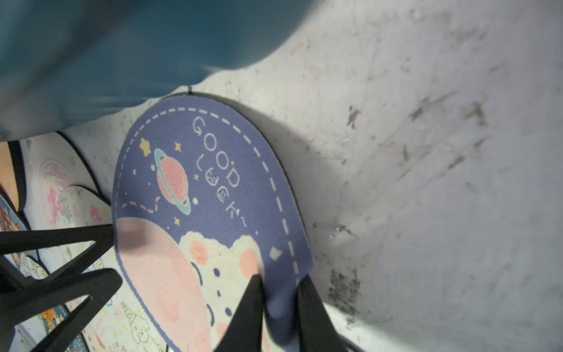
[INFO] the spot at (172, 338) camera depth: 5.9in
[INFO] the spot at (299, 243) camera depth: 3.4in
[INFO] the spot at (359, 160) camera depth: 3.0in
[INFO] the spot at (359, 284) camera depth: 3.4in
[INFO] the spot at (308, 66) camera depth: 3.1in
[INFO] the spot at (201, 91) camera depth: 4.0in
